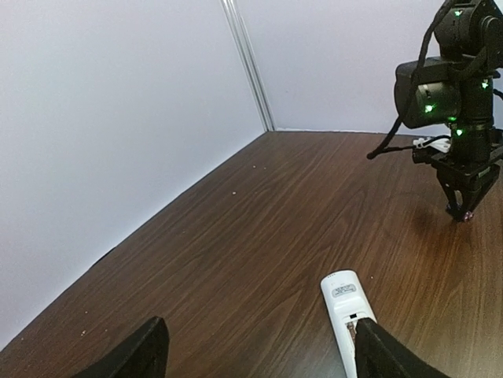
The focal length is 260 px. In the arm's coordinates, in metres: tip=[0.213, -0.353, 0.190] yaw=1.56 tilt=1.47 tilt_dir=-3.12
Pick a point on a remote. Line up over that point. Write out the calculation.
Remote: pixel (344, 301)
Spot straight below the gripper: below the picture
Gap right in the picture ≈ 0.046 m
Gap up in the picture ≈ 0.115 m
Picture right, in the arm's axes = (cos(yaw), sin(yaw)) = (cos(1.56), sin(1.56)) = (0.011, 1.000)
Picture up, in the arm's axes = (-sin(yaw), cos(yaw)) = (-1.000, 0.011)
Move = gap right × picture right + gap up × picture up = 0.046 × (0.011, 1.000) + 0.115 × (-1.000, 0.011) = (-0.114, 0.047) m
Goal = tip + move = (0.213, -0.353) + (-0.114, 0.047) = (0.099, -0.306) m
Distance to move = √((-0.114)² + 0.047²) = 0.123 m
Lined up already (within 0.02 m)? 0.123 ≥ 0.02, so no
